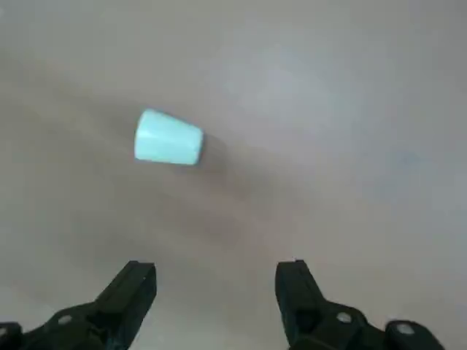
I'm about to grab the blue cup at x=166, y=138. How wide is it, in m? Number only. 0.090
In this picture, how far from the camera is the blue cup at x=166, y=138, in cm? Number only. 39.1
